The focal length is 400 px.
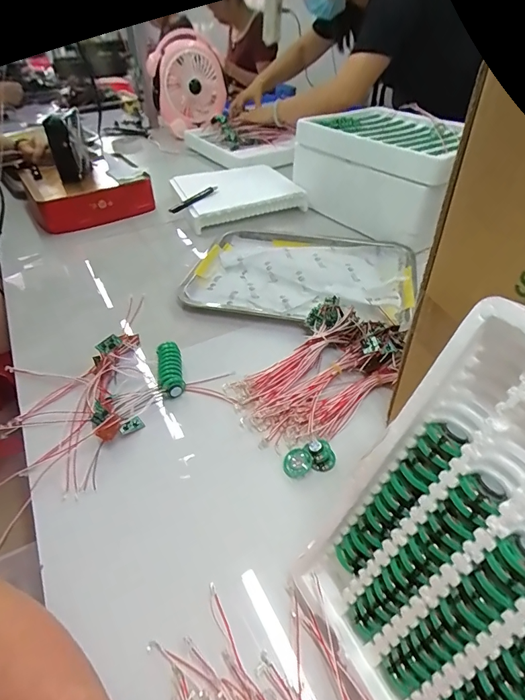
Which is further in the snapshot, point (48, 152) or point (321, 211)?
point (48, 152)

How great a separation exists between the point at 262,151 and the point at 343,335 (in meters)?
0.71

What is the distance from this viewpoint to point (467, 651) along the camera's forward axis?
218 mm

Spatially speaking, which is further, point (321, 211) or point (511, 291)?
point (321, 211)

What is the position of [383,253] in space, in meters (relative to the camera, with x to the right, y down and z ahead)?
(0.208, -0.165, 0.681)

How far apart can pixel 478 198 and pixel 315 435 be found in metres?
0.26

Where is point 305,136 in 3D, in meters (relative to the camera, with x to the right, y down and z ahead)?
(0.082, -0.407, 0.757)

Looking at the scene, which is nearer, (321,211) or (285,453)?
(285,453)

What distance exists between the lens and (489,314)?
0.21m

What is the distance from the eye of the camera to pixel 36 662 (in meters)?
0.20

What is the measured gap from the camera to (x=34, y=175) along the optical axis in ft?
2.79

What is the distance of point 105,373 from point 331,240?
1.492 feet

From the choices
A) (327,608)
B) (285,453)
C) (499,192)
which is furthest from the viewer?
(285,453)

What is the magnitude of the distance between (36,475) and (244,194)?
0.72 metres

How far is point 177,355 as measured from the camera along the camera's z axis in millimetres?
489

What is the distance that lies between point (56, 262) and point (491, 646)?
94.2 centimetres

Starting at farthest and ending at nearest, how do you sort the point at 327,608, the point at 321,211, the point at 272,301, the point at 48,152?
the point at 48,152 > the point at 321,211 > the point at 272,301 > the point at 327,608

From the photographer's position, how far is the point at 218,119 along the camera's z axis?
111.1cm

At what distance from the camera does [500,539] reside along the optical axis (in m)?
0.21

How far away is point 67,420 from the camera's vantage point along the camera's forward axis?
1.448ft

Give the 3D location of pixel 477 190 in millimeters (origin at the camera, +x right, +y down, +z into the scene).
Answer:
(134, -99, 247)

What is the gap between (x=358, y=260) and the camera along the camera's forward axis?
0.66m

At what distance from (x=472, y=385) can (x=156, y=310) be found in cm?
48.4
